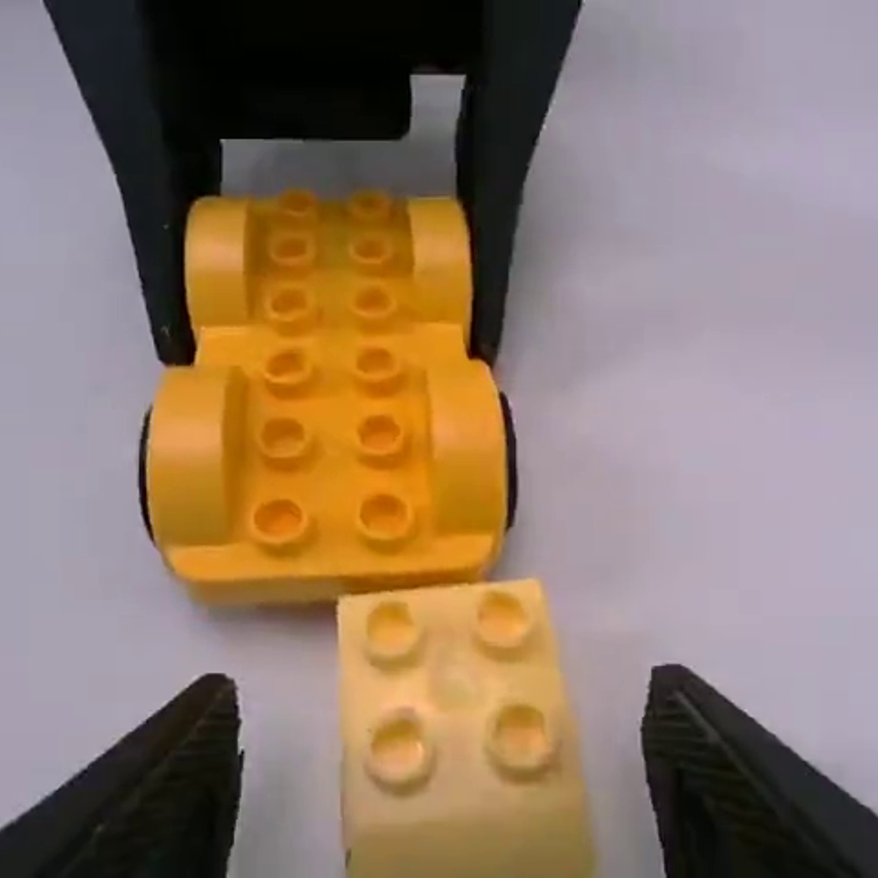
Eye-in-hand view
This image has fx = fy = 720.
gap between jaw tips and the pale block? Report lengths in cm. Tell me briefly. The Euclidean distance from the gripper fingertips to the pale block is 0.3 centimetres.
